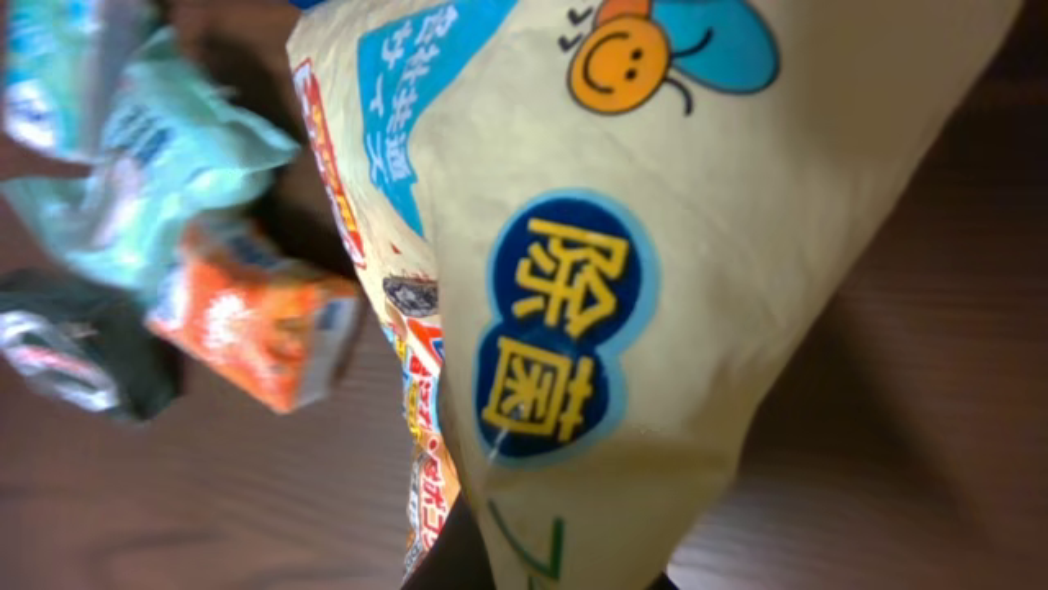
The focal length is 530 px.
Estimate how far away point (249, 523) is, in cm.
24.9
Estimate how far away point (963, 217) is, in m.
0.149
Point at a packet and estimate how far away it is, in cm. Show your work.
Location: (256, 312)
Opposite edges: (175, 263), (336, 361)
Span in the image = √((336 − 175)² + (361 − 263)²) = 188 px
Real span ≈ 6.8 cm
Distance = focal length × real span / span in the image = 530 × 6.8 / 188 = 19.2 cm
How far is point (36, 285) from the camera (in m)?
0.219
